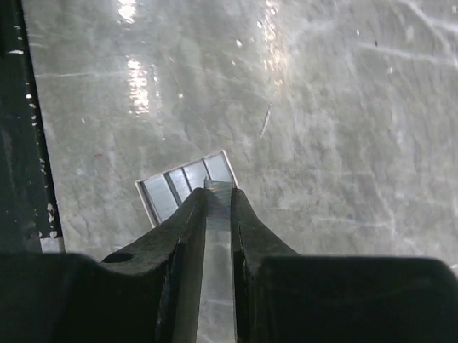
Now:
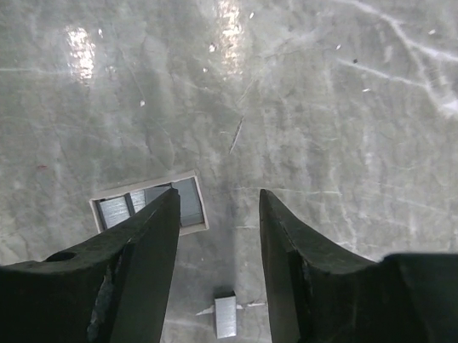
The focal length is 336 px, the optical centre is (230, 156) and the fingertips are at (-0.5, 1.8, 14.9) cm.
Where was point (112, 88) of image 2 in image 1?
[155, 84]
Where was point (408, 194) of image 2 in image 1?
[447, 173]
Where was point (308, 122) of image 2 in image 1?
[334, 105]
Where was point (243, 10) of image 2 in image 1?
[265, 7]
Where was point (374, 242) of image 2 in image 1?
[416, 224]
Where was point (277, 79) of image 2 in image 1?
[301, 66]
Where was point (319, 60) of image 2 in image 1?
[340, 46]
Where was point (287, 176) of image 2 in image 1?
[317, 157]
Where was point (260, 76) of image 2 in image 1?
[284, 64]
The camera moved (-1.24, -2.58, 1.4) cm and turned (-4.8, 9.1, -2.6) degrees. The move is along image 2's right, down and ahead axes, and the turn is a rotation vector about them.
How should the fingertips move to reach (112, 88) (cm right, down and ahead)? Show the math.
Same point in image 1: (155, 84)
Lens distortion: small
Without the rotation = (155, 84) rotated by (4.8, -9.1, 2.6) degrees = (98, 45)
Parallax in y = 45 - 88 = -43 px
Pixels from centre = 45 - 156 = -111 px
Depth = (focal length · move down - pixels from centre · move ahead) / parallax = (336 · (-2.58) - (-111) · 1.4) / (-43) = (-866.88 - (-155.4)) / (-43) = -711.48 / (-43) = 16.5 cm
Right of the camera = (x - centre x) · depth / focal length = (112 - 230) · 16.5 / 336 = -5.8 cm
Down from the camera = (y - centre y) · depth / focal length = (88 - 156) · 16.5 / 336 = -3.3 cm
From the fingertips = (right, down, depth) - fingertips = (-5.8, -3.3, 16.5) - (-0.5, 1.8, 14.9) = (-5.3, -5.1, 1.6) cm
Between the fingers? no
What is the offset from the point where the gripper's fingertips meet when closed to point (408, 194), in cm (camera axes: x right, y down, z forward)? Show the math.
Same point in image 1: (447, 173)
Lens distortion: small
Without the rotation = (447, 173) rotated by (4.8, -9.1, 2.6) degrees = (377, 152)
Parallax in y = 152 - 194 = -42 px
Pixels from centre = 152 - 156 = -4 px
Depth = (focal length · move down - pixels from centre · move ahead) / parallax = (336 · (-2.58) - (-4) · 1.4) / (-42) = (-866.88 - (-5.6)) / (-42) = -861.28 / (-42) = 20.5 cm
Right of the camera ≈ 11.0 cm
Down from the camera ≈ 2.4 cm
From the fingertips = (right, down, depth) - fingertips = (11.0, 2.4, 20.5) - (-0.5, 1.8, 14.9) = (11.5, 0.6, 5.6) cm
Between the fingers? no
